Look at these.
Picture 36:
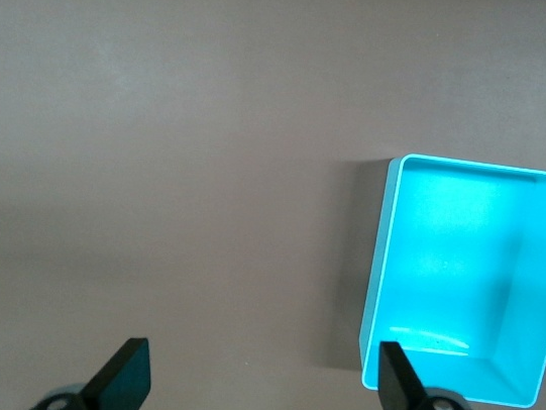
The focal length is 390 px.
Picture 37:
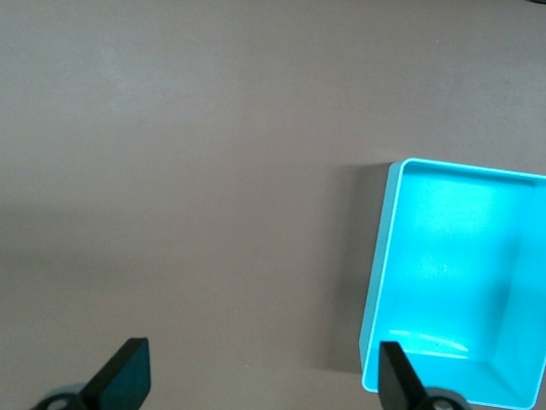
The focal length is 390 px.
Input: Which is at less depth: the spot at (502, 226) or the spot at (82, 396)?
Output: the spot at (82, 396)
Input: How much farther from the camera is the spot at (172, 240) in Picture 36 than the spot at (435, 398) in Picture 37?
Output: 50.1 centimetres
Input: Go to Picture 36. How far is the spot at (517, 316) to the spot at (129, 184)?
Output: approximately 62.1 centimetres
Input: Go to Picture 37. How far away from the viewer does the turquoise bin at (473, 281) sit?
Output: approximately 58.9 centimetres
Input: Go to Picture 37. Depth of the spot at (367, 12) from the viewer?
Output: approximately 53.6 centimetres
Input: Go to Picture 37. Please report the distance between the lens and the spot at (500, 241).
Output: approximately 57.6 centimetres
